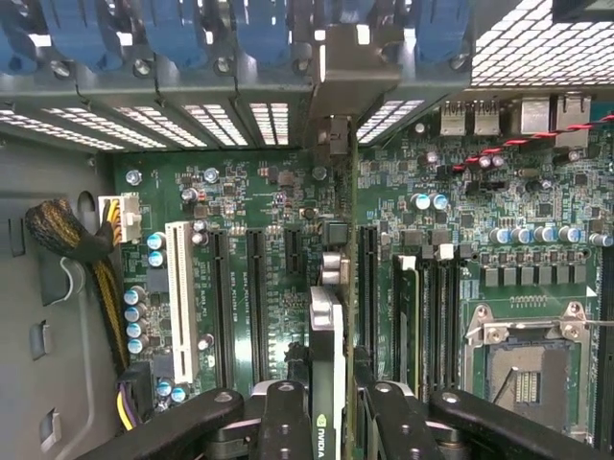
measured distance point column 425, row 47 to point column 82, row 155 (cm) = 16.8
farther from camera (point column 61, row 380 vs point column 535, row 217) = point column 535, row 217
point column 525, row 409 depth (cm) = 22.4
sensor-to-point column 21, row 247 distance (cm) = 14.2
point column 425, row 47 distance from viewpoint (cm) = 9.0
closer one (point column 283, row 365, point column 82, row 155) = point column 82, row 155
